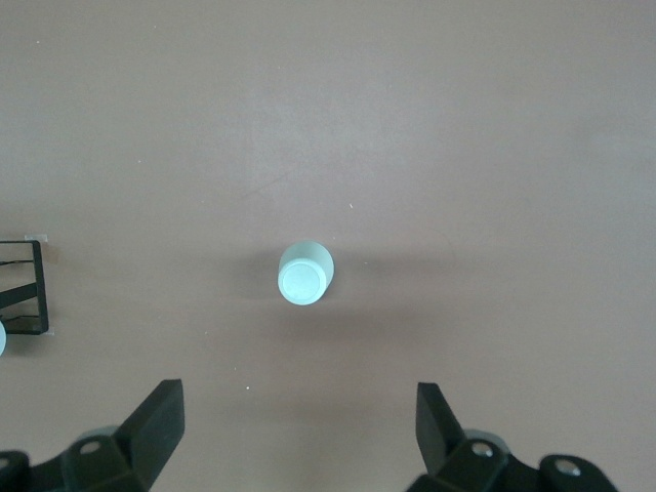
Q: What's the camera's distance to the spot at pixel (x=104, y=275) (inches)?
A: 21.5 in.
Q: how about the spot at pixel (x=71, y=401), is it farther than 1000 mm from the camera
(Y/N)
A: N
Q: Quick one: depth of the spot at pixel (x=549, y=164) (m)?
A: Close to 0.521 m.
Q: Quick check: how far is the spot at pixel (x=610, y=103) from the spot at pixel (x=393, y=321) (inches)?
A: Straight line: 15.9 in.
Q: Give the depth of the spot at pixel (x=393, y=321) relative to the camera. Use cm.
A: It's roughly 55.3 cm from the lens.
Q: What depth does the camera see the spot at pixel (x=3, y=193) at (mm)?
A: That's 531 mm.
